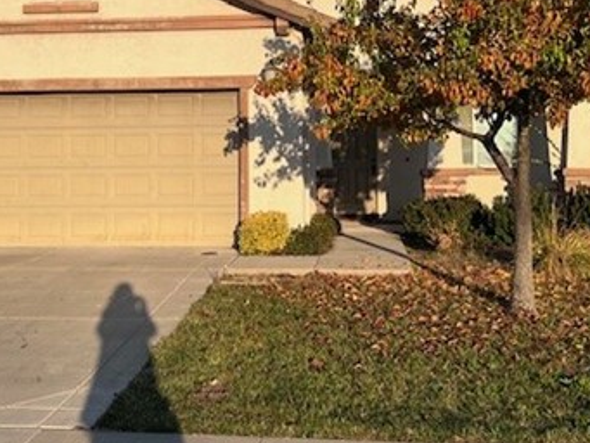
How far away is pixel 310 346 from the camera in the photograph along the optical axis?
8143mm

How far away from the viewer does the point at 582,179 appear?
15.7 metres

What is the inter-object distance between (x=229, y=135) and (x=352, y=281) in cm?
365

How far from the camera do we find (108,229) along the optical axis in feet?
45.4

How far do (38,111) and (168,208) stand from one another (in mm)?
2465

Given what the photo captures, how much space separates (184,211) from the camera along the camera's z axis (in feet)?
45.2

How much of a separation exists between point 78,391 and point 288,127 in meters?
7.07

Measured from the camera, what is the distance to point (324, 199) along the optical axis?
17.5m

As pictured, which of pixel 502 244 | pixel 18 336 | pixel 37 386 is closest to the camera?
pixel 37 386

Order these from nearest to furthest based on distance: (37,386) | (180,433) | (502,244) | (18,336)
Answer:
(180,433)
(37,386)
(18,336)
(502,244)

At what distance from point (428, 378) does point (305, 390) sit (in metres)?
0.98

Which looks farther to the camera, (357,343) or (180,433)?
(357,343)

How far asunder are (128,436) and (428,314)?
160 inches

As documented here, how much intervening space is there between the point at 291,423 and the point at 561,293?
16.0 ft

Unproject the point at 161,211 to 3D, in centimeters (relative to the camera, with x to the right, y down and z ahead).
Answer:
(-196, -14, 1378)

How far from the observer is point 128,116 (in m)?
13.8

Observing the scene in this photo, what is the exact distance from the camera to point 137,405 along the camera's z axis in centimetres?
664

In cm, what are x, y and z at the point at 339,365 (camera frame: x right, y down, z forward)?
(35, 114, 759)

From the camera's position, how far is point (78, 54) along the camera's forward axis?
13.6 meters

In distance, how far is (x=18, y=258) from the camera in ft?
41.6

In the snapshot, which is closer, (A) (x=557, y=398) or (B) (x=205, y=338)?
(A) (x=557, y=398)

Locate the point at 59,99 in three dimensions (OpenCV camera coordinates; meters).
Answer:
(-3.52, -1.82, 13.84)

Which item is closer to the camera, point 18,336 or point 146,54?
point 18,336
